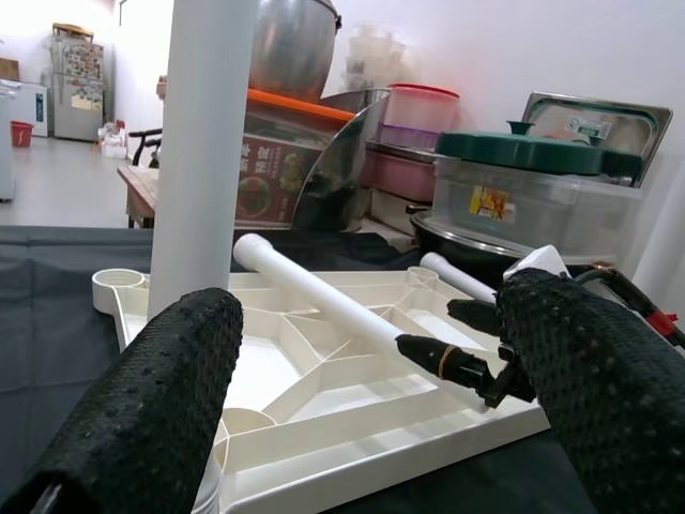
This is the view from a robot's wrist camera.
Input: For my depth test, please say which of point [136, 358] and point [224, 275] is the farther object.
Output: point [224, 275]
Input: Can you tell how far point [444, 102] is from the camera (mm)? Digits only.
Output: 1210
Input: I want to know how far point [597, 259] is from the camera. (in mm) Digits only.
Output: 823
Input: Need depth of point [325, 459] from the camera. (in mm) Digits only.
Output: 325
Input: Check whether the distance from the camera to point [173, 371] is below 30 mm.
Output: no
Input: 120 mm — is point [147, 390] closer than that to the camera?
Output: yes
